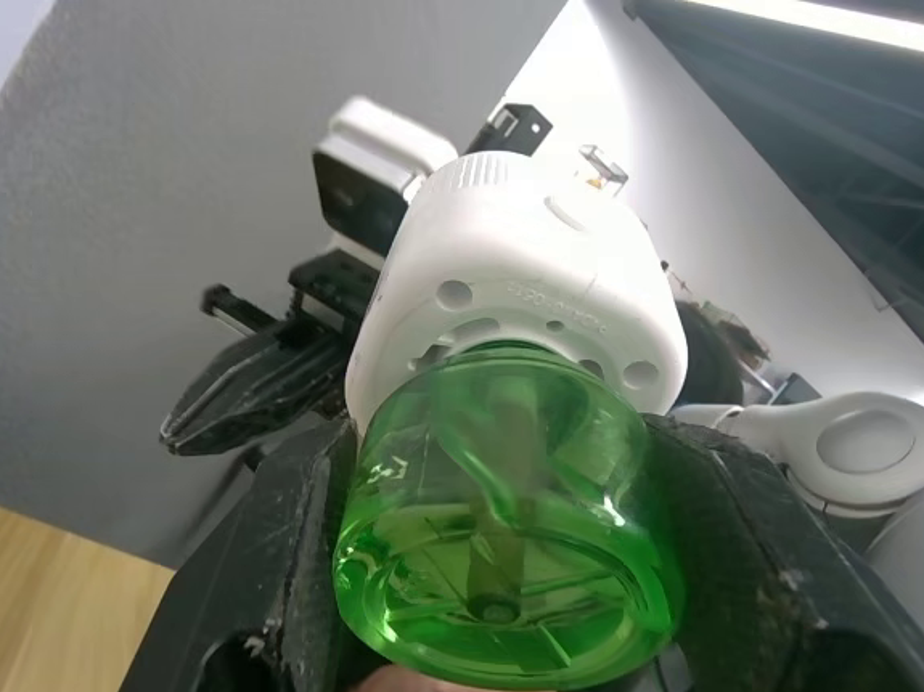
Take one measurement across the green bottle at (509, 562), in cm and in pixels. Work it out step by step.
Real size ≈ 4.8 cm
Edge pixels: (509, 344), (509, 689)
Size in the image = 689 - 344 = 345 px
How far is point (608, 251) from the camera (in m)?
0.11
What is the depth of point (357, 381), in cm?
10.8
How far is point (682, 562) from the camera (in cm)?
7.8
